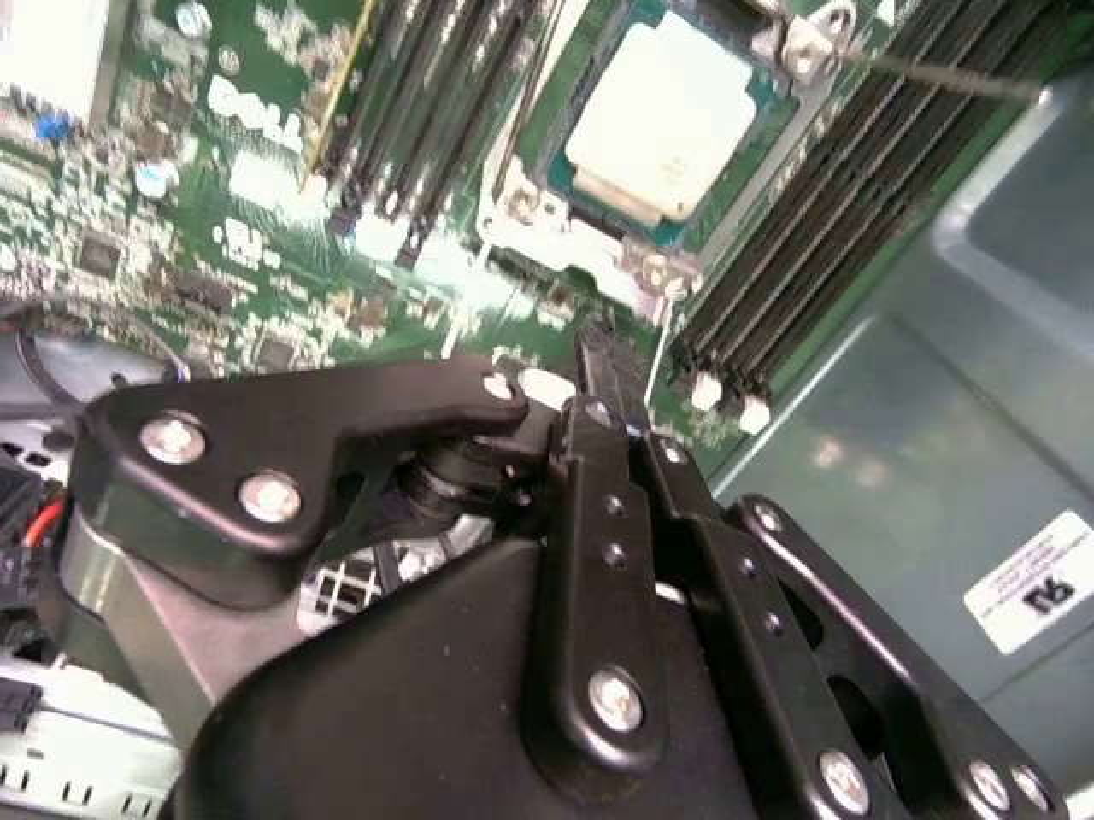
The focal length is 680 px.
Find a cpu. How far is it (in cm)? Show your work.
Location: (670, 117)
Endpoints: (599, 83), (728, 160)
Span in pixels = √((728 − 599)² + (160 − 83)²) = 150 px
True span ≈ 4.2 cm
Depth = focal length × true span / span in pixels = 680 × 4.2 / 150 = 19.0 cm
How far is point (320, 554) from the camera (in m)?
0.095
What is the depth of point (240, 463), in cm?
7.1
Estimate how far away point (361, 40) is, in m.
0.177
